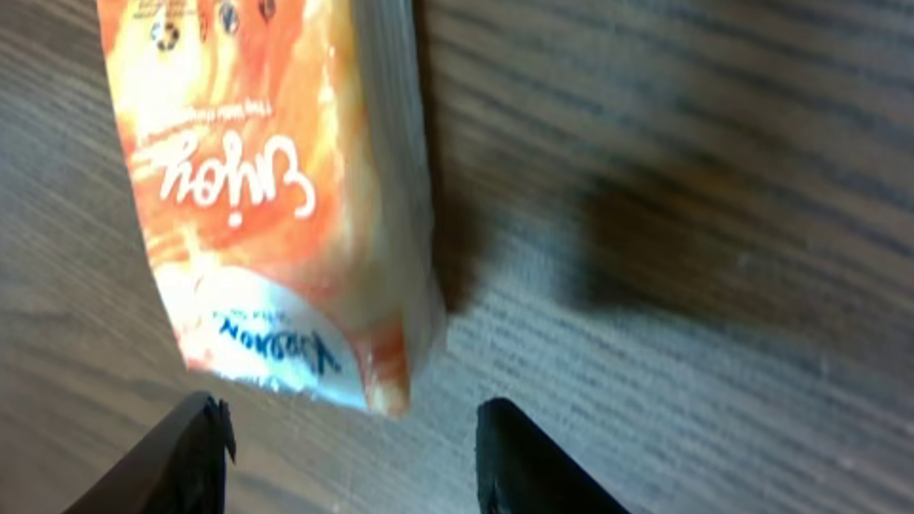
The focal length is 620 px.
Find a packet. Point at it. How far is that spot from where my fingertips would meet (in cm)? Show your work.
Where the fingertips would meet: pixel (364, 428), depth: about 9.5 cm
Packet: pixel (259, 42), depth: about 8.7 cm
Forward = object depth - fingertip depth = 8.7 - 9.5 = -0.8 cm
Right of the fingertips: about -1.5 cm
Down from the fingertips: about -5.7 cm
Distance = sqrt(forward^2 + right^2 + down^2) = sqrt((-0.8)^2 + (-1.5)^2 + (-5.7)^2) = 5.9 cm
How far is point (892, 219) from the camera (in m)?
0.08
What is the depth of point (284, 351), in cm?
10.0
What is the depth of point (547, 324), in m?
0.11
